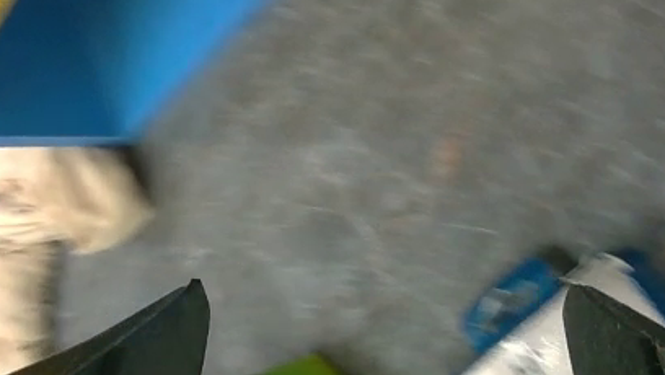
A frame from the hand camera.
How far must the jaws travel forward to reach the level of the beige cloth at (2, 207), in millimeters? 232 mm ahead.
To get my fingers lined up with the beige cloth at (2, 207), which way and how far do I move sideways, in millimeters? About 289 mm left, I think.
